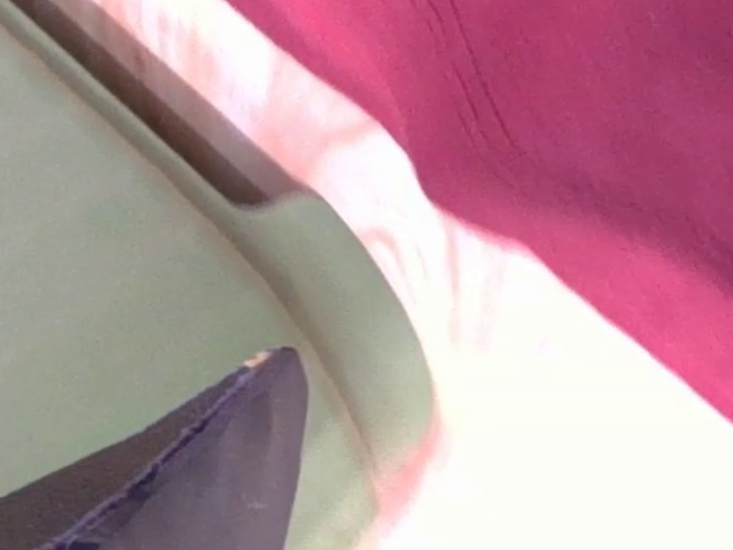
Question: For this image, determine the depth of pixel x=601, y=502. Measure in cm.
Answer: 21.2 cm

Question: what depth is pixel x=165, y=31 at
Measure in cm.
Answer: 21.9 cm

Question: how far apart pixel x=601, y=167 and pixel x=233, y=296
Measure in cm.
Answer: 7.8 cm

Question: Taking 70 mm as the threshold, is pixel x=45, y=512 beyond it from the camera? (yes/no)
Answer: yes

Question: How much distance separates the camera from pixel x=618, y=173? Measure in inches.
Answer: 5.7 in

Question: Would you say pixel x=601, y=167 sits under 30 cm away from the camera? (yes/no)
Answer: yes

